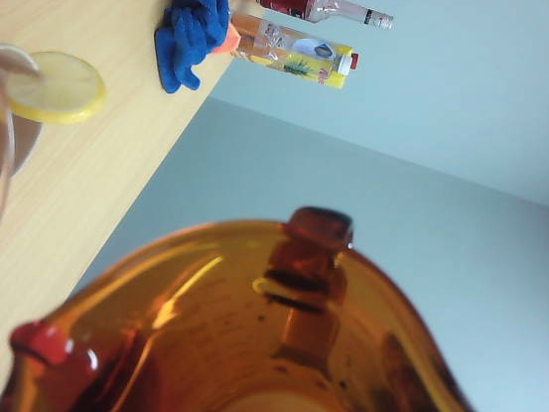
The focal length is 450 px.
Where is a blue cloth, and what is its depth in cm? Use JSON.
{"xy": [195, 25], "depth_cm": 56.2}
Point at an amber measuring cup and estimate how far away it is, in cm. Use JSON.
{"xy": [245, 315], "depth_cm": 8.7}
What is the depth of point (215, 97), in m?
2.52
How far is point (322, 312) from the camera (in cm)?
8.3
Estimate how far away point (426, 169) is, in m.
2.48
